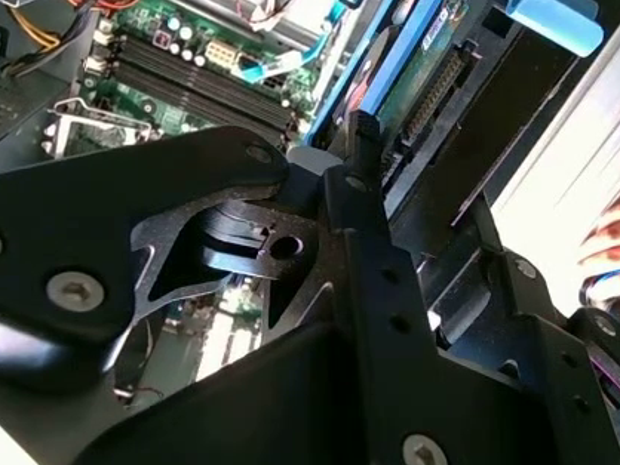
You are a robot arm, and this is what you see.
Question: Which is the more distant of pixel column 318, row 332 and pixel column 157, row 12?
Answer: pixel column 157, row 12

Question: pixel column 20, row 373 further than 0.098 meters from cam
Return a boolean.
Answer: false

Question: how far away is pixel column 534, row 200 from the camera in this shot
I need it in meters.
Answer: 0.48 meters

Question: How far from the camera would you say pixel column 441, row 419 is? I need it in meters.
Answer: 0.07 meters

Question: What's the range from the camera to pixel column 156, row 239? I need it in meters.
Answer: 0.09 meters

